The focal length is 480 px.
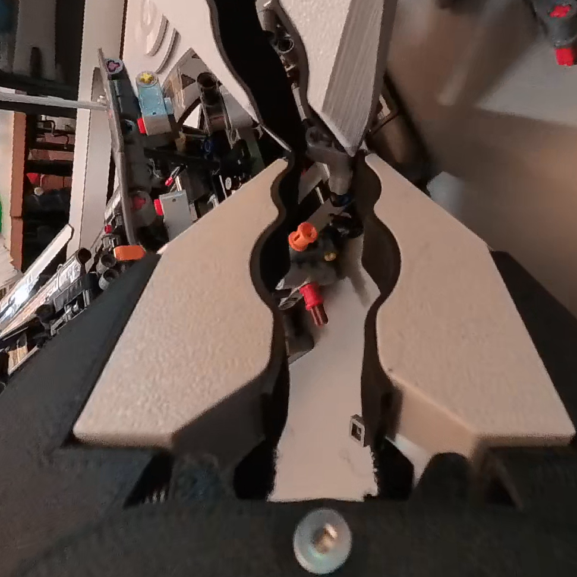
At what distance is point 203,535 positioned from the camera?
56 mm

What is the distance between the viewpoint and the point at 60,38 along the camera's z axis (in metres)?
1.111

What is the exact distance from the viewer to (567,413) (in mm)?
66

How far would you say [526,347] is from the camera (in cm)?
7.4

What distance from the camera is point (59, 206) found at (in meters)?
1.943

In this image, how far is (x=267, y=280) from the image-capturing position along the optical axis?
0.103m

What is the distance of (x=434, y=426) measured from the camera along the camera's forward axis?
6.8 centimetres

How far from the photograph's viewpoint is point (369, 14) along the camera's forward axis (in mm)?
84
